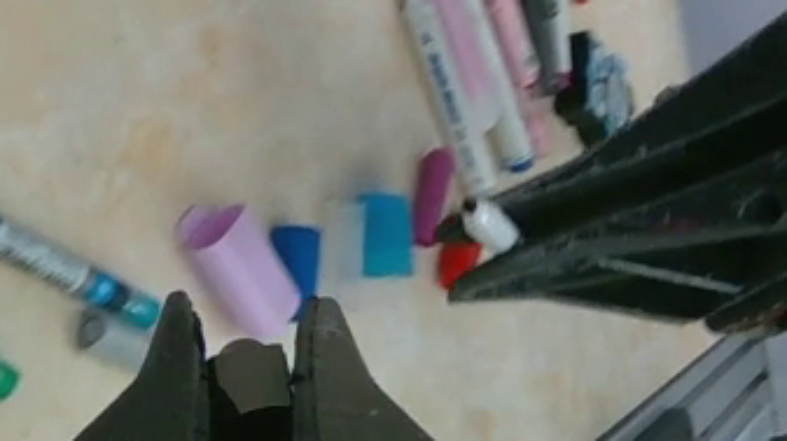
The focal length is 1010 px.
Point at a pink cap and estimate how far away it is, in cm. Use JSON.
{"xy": [218, 232], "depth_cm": 30.4}
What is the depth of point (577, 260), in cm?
26.4
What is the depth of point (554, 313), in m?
0.51
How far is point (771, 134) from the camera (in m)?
0.24
